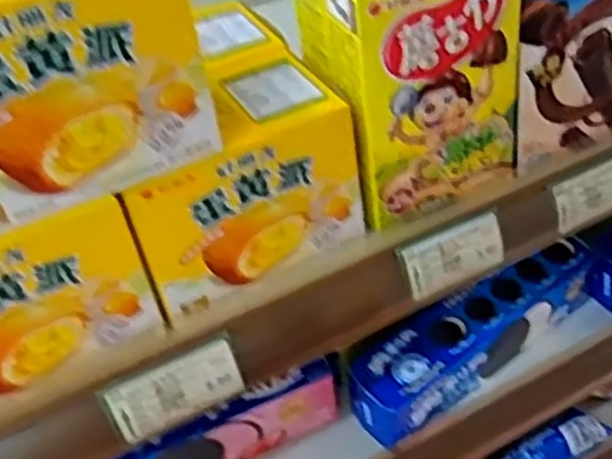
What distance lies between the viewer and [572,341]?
599mm

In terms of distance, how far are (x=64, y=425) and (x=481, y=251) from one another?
223 millimetres

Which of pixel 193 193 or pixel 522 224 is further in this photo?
pixel 522 224

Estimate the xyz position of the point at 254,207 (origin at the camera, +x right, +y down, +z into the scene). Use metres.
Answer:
(-0.022, -0.010, 0.375)

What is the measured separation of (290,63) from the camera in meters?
0.403

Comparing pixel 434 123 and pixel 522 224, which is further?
pixel 522 224

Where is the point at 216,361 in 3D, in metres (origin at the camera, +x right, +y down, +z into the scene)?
(-0.040, 0.063, 0.390)

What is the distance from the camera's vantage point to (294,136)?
0.365 m

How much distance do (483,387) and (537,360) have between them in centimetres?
5.0

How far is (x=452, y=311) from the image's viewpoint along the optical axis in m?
0.564

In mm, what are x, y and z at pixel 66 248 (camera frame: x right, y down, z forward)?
(-94, 8, 340)

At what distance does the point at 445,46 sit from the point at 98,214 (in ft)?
0.552

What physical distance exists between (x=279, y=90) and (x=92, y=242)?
0.355 ft

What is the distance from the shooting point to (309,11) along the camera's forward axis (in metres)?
0.389

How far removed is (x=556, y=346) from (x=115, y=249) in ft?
1.219

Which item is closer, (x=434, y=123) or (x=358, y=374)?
(x=434, y=123)

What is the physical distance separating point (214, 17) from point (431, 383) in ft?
0.876

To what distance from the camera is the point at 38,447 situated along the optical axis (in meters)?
0.381

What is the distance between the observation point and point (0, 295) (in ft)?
1.104

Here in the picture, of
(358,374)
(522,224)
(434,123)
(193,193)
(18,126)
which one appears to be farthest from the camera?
(358,374)

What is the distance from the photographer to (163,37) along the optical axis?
0.309m

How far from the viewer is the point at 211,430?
0.527 meters

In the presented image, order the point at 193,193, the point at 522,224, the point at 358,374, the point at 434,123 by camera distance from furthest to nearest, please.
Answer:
the point at 358,374 > the point at 522,224 > the point at 434,123 > the point at 193,193
